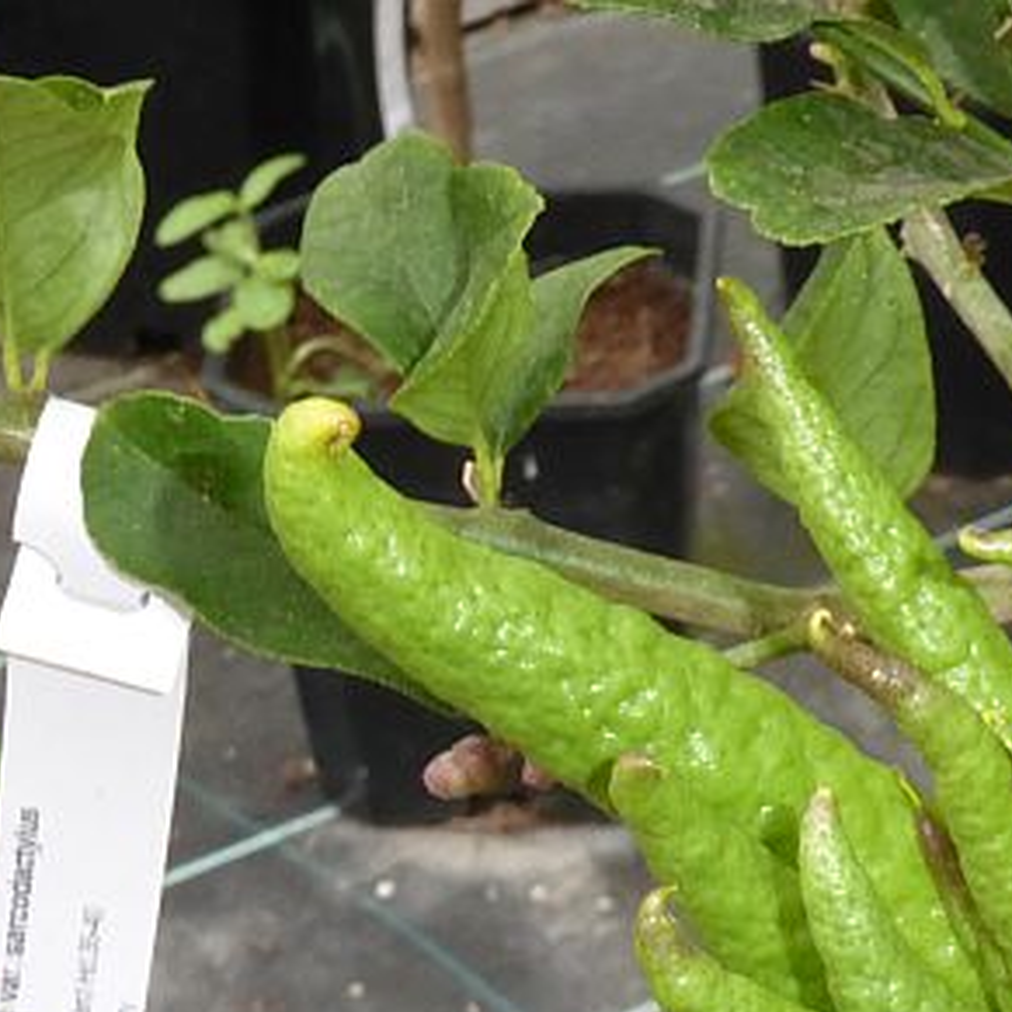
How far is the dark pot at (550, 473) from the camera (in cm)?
164.2
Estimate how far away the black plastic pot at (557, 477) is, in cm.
164.2
